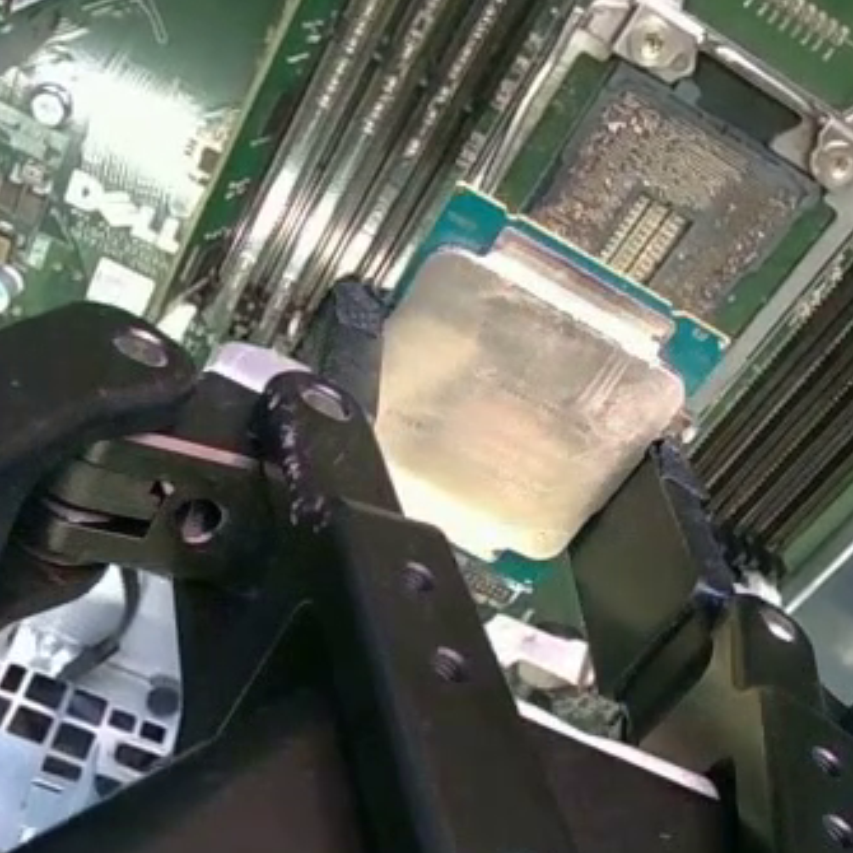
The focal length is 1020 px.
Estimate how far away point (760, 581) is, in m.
0.253
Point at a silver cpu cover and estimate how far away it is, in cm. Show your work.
Location: (528, 390)
Edges: (385, 331), (629, 468)
Apparent size = √((629 − 385)² + (468 − 331)²) = 280 px
Actual size ≈ 4.1 cm
Depth = focal length × actual size ÷ apparent size = 1020 × 4.1 ÷ 280 = 14.9 cm
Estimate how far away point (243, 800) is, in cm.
6.7
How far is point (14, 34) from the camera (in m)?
0.152
